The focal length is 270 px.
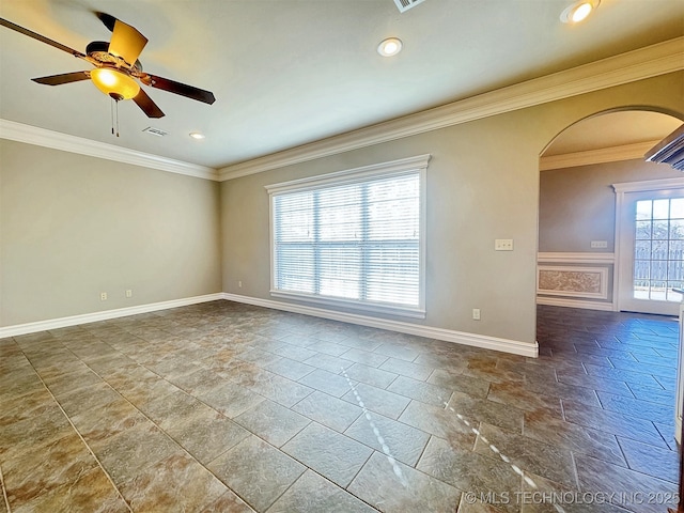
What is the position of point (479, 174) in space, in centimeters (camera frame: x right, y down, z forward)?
(158, -94, 306)

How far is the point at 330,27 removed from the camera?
2008 mm

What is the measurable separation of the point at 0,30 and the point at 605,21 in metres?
4.47

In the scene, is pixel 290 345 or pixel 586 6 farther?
pixel 290 345

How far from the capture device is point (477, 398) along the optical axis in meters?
2.08

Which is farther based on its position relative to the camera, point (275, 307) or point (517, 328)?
point (275, 307)

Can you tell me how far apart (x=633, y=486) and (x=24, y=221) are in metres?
6.45

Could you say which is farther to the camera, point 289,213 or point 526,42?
point 289,213

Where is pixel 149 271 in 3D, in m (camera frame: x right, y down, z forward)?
(-3.54, 0.28, 4.87)

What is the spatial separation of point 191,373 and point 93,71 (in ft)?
8.38

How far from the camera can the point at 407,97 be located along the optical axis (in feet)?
9.72

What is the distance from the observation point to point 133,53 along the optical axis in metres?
1.88

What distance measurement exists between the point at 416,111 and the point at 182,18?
2.49 m

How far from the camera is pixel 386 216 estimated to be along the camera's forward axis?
3.76 m

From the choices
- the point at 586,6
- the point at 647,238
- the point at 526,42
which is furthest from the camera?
the point at 647,238

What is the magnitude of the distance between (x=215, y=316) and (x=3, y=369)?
224 centimetres

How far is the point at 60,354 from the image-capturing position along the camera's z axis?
9.79ft

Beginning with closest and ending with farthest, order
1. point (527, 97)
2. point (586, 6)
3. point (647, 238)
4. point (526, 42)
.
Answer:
1. point (586, 6)
2. point (526, 42)
3. point (527, 97)
4. point (647, 238)

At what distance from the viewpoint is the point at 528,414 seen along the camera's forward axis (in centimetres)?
188

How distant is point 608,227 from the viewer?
15.6 feet

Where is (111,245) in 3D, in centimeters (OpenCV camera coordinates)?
(-384, -19, 443)

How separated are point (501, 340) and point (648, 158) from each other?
2308 mm

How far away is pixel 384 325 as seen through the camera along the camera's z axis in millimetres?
3799
